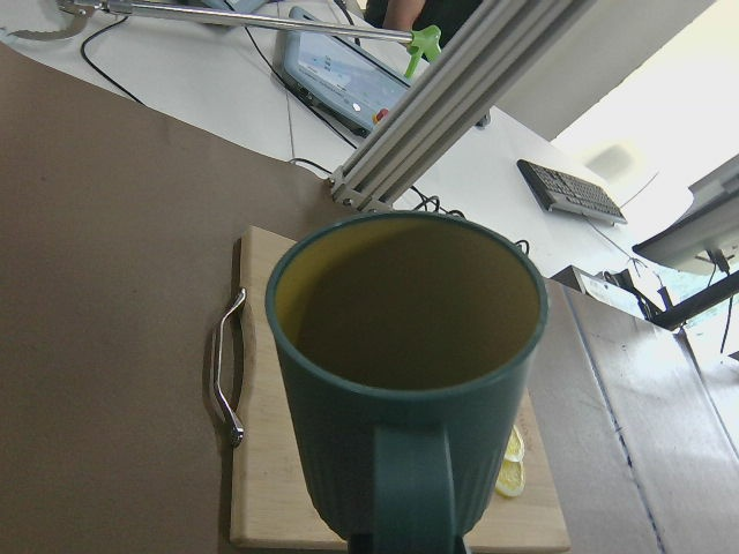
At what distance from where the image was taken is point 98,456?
295 millimetres

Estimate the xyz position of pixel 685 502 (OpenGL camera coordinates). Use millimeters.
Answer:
(416, -294, -705)

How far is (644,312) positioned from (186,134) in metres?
1.039

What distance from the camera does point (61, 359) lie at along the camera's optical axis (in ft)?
1.015

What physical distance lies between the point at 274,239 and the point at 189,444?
0.184m

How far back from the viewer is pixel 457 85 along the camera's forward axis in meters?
0.461

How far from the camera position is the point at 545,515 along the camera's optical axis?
0.486 meters

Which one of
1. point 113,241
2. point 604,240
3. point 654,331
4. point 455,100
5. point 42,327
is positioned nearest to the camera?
point 42,327

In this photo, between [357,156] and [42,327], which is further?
[357,156]

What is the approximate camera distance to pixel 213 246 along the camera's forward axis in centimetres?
42.5

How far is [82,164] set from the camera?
389 mm

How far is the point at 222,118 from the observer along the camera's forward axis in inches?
27.04

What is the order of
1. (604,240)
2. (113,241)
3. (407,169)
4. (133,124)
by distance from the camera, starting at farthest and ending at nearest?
(604,240)
(407,169)
(133,124)
(113,241)

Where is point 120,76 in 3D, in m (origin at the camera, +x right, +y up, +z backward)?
(-0.284, 0.232, -0.611)

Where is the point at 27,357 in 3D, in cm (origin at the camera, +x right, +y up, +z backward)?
(-19.1, -4.3, -29.9)

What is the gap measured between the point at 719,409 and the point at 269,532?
970 mm

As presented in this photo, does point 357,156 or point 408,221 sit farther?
point 357,156

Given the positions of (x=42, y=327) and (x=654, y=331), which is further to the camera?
(x=654, y=331)

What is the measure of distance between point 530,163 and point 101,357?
1173 millimetres

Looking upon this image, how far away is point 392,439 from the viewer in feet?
0.385

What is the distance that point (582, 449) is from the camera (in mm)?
610

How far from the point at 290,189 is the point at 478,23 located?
0.730 feet

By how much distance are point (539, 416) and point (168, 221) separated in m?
0.433
